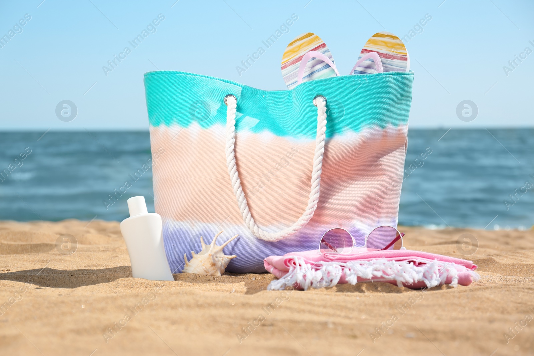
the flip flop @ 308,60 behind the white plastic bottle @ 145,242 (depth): 158 millimetres.
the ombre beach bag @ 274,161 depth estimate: 1014 millimetres.
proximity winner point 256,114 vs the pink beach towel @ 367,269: The pink beach towel @ 367,269.
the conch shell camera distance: 1001 millimetres.
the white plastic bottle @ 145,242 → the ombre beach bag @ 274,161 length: 257 millimetres.
